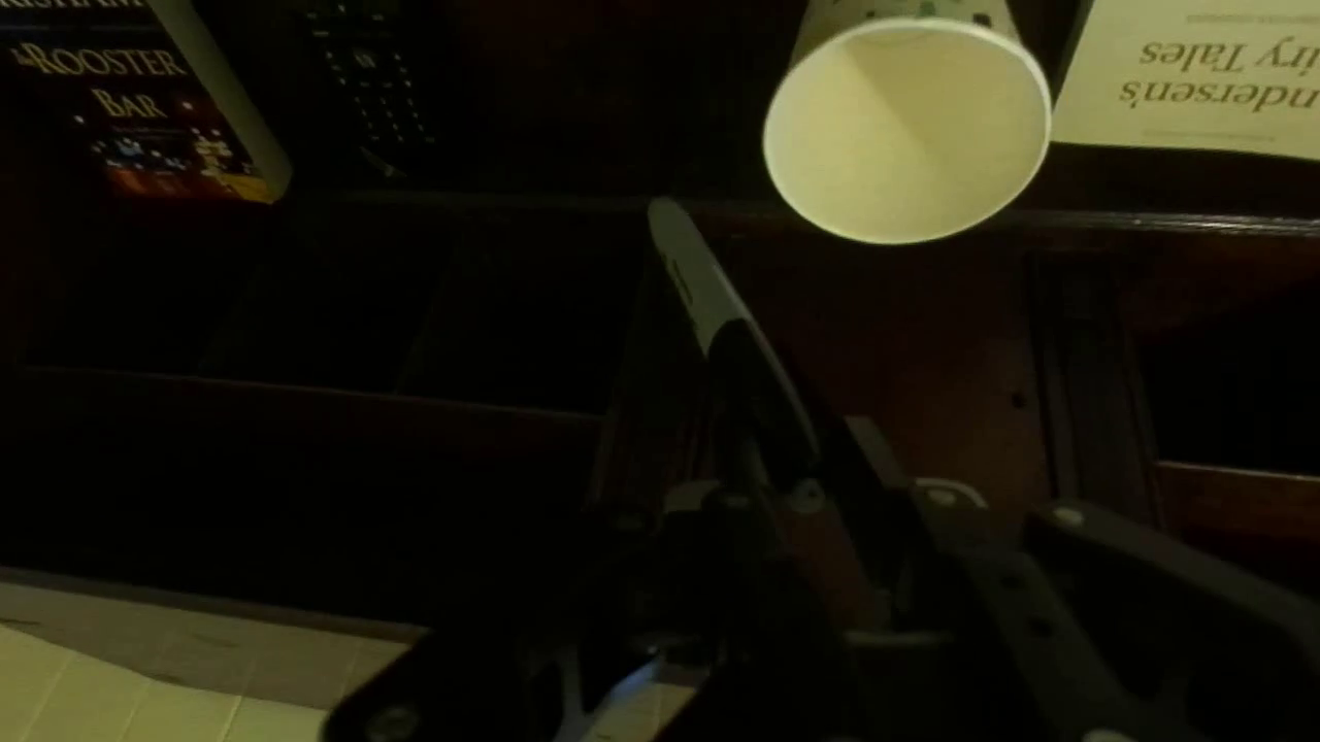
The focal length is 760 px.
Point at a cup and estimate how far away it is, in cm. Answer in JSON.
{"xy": [904, 142], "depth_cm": 27.8}
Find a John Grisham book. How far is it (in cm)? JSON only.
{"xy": [121, 63], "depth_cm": 37.2}
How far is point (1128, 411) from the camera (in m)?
0.34
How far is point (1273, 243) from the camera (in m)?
0.38
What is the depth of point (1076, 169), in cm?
36.9
